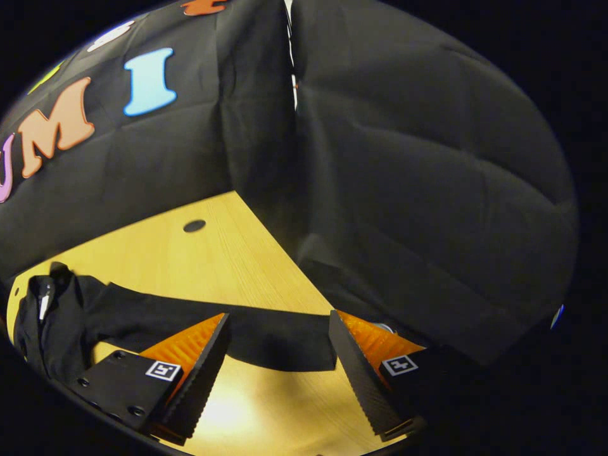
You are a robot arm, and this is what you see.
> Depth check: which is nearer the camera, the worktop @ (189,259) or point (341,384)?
Point (341,384) is closer.
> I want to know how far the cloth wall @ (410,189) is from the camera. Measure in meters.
It's 0.521 meters away.
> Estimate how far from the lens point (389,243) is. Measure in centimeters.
Maybe 66.5 centimeters.
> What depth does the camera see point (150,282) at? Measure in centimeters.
24.8 centimeters or so.
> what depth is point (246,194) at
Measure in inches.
The depth is 27.9 inches.
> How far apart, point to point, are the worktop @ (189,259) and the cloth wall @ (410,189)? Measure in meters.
Roughly 0.562 meters in a straight line.
